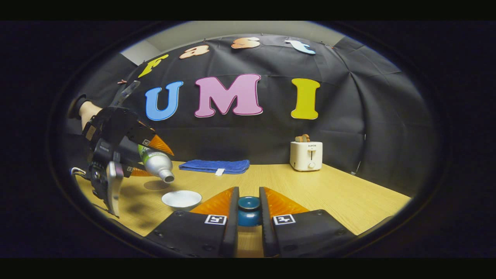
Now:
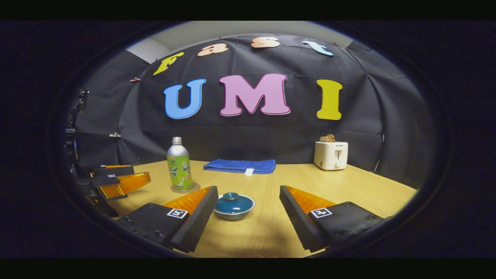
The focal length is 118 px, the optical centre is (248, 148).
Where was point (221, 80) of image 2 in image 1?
[196, 82]
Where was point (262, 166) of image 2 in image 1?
[234, 167]
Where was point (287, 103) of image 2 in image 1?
[259, 103]
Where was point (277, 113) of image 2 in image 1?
[249, 114]
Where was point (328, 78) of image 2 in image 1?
[304, 77]
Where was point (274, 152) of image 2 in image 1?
[248, 152]
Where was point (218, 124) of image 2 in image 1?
[193, 126]
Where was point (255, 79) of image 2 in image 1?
[229, 80]
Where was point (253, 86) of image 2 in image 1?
[226, 88]
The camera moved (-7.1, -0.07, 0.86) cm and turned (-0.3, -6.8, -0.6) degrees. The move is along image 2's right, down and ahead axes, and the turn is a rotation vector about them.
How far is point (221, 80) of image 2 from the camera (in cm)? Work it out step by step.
Same point in image 1: (196, 82)
Lens distortion: too large to triangulate
Depth ≈ 51.4 cm
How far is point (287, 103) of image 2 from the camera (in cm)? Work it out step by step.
Same point in image 1: (259, 103)
Lens distortion: too large to triangulate
Depth ≈ 52.8 cm
